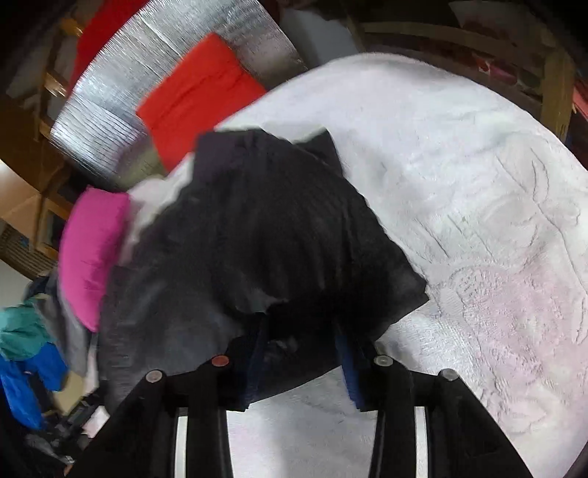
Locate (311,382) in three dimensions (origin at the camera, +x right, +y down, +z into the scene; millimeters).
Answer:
(8, 81, 133)

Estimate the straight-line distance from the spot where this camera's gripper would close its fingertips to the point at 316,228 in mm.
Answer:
55

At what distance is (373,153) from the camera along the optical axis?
18.8 cm

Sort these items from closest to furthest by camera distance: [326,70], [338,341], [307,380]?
[338,341] → [307,380] → [326,70]

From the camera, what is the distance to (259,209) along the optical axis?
0.152 m

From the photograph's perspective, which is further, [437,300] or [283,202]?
[283,202]

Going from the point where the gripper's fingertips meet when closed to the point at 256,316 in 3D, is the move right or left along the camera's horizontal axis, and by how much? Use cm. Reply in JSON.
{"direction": "left", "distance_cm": 2.2}

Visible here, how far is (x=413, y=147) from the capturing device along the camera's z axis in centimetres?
16.8

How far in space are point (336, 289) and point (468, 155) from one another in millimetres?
163

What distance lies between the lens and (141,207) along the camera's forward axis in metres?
0.466

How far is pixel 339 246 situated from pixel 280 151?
0.331ft

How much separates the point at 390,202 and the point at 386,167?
0.040 metres

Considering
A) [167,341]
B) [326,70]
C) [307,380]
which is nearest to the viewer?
[307,380]

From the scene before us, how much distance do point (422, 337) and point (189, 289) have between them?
0.151m

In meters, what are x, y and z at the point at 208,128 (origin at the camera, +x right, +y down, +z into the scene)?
(-0.249, -0.361, 0.518)

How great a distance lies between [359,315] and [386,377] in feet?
0.166

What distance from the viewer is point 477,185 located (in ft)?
0.410

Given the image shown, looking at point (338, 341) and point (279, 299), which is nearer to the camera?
point (338, 341)

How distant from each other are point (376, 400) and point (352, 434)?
0.071 meters

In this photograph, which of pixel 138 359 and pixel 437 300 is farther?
pixel 138 359

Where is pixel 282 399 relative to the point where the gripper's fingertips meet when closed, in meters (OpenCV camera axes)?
(-0.012, 0.061, 0.006)

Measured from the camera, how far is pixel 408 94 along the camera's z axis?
0.202 m

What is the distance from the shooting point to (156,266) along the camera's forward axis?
0.162 metres

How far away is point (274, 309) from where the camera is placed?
0.123 meters

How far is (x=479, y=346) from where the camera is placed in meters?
0.090

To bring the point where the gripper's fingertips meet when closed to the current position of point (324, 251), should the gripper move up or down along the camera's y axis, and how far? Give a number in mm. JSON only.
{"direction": "up", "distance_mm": 41}

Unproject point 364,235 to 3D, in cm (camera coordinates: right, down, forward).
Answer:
(3.8, -1.3, 12.7)
